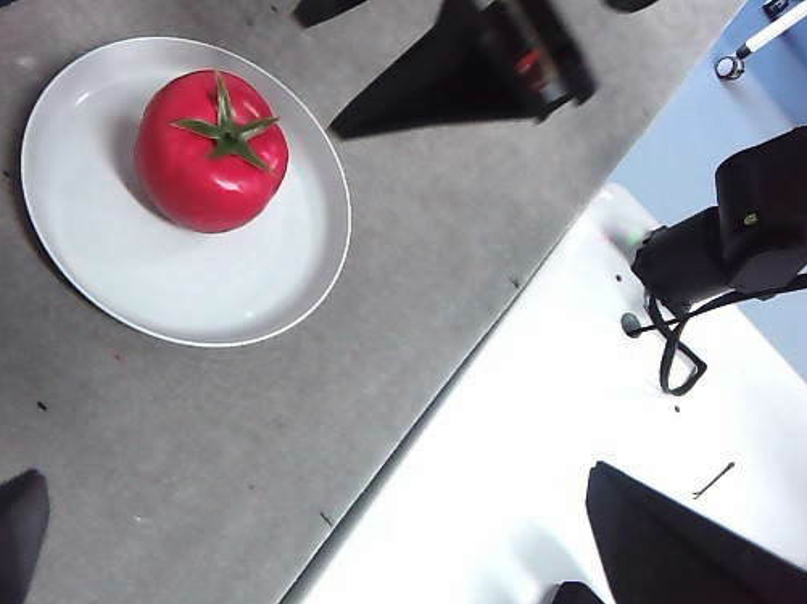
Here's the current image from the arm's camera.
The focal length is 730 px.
Q1. Hey, quick one: is the tomato located at (213, 155) or the plate located at (231, 289) the smaller object in real life?
A1. the tomato

Q2. In the image, should the tomato located at (213, 155) move up or down to reach the plate located at (231, 289)?
A2. down

Q3. Which way sideways should the plate located at (231, 289) move so that it sits halfway across the photo horizontally?
A3. right

Q4. Tell me: right or left, which way does the tomato located at (213, 155) have to move to be centred across the width of the photo?
A4. right

